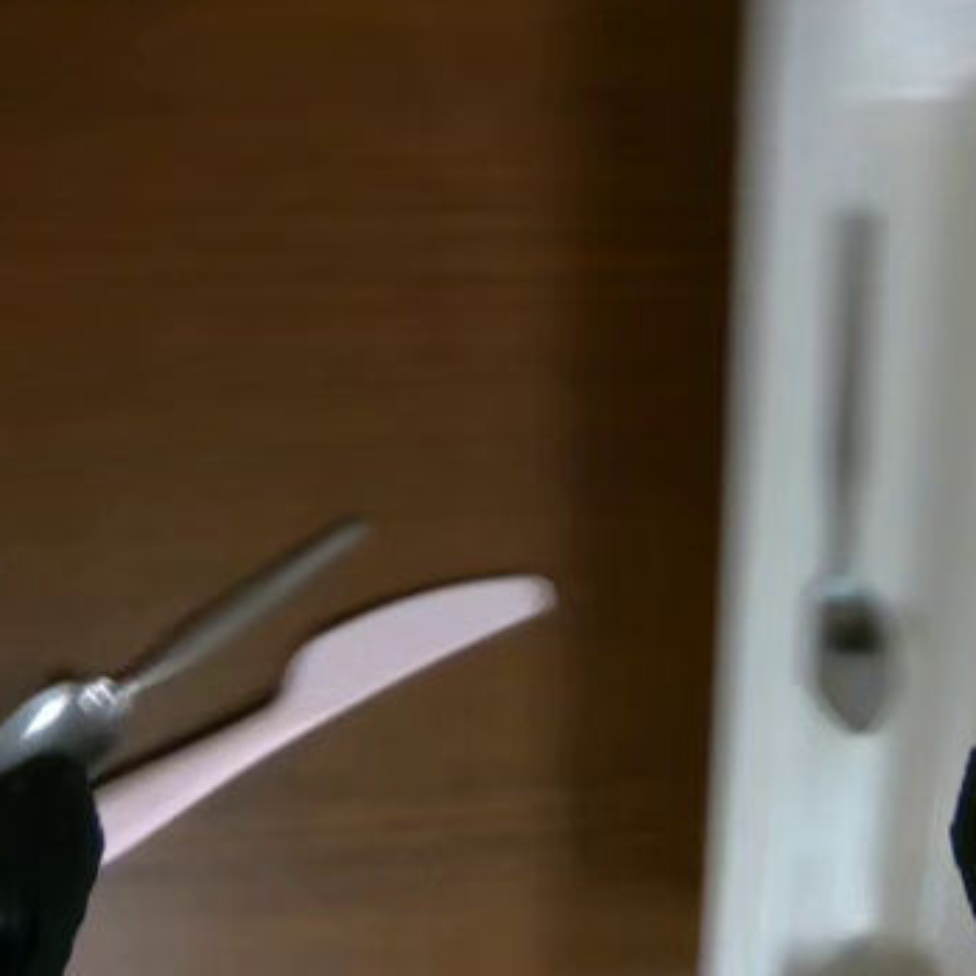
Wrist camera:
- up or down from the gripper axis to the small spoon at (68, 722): down
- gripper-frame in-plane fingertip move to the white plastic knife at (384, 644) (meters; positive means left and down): +0.04, +0.09
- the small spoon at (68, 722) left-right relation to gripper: left
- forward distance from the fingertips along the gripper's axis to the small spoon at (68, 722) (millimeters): 137
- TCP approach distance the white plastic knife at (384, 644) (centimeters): 14
